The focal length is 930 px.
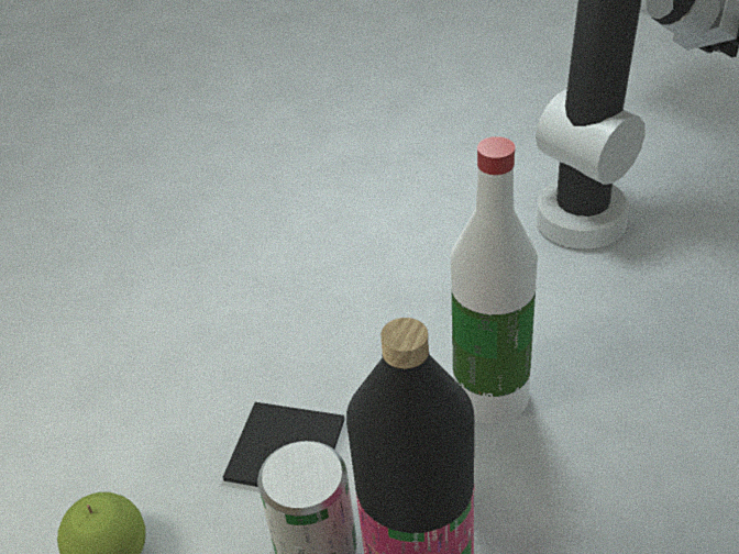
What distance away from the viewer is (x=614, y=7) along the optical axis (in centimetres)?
93.8

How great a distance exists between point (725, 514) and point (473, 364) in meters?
0.254

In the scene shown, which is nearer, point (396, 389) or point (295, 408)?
point (396, 389)

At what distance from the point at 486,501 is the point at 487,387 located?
0.106 meters

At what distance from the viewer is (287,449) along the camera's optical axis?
2.570ft

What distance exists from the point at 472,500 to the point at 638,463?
262mm

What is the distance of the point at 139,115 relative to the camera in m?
1.420

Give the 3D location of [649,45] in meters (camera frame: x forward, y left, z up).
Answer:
(1.458, -0.430, 0.356)

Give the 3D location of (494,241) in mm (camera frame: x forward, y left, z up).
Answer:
(793, -105, 30)

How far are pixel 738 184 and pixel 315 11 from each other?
79.8cm

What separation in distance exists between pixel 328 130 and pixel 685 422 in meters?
0.668

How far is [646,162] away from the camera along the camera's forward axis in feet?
4.048

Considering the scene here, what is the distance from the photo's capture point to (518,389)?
907 mm

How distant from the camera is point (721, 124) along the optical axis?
4.214ft

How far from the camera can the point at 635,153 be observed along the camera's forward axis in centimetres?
106.3

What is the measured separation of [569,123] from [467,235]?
11.78 inches

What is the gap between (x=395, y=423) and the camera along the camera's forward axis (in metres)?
0.607

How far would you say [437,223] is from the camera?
1.170 metres

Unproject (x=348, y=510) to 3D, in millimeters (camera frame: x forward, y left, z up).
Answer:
(777, 18, -194)
